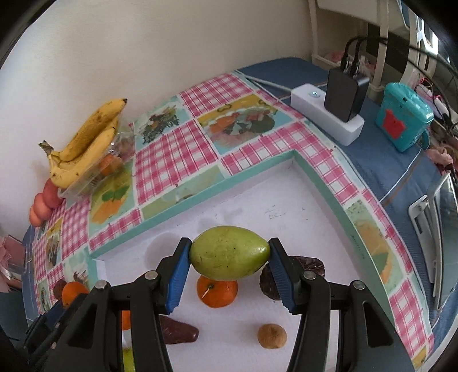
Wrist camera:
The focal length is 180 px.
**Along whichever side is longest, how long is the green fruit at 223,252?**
0.048 m

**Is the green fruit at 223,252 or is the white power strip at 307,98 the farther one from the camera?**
The white power strip

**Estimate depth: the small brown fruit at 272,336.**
0.099 m

